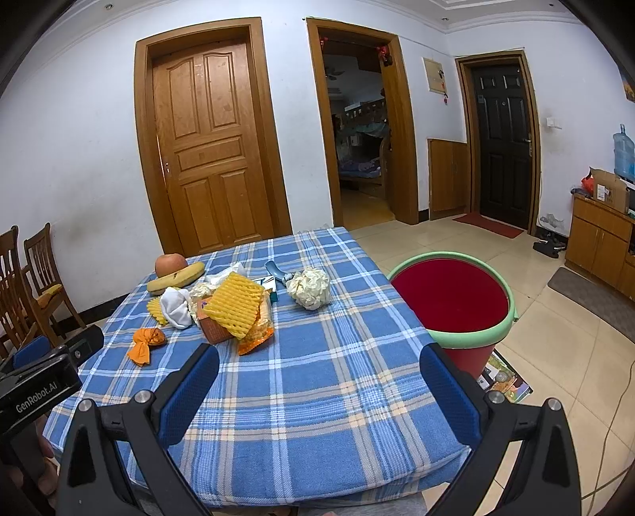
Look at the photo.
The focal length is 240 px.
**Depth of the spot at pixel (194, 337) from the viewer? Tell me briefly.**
About 1.0 ft from the camera.

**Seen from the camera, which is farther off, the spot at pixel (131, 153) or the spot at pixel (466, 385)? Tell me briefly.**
I think the spot at pixel (131, 153).

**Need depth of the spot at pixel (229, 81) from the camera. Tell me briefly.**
Looks like 4.4 ft.

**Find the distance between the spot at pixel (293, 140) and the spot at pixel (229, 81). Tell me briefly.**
Roughly 2.5 ft.

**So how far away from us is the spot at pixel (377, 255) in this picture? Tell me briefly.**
5.8 ft from the camera.

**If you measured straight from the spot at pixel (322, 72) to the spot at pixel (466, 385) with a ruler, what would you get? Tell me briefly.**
~6.8 ft

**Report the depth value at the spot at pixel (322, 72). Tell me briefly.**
The spot at pixel (322, 72) sits about 4.6 ft away.

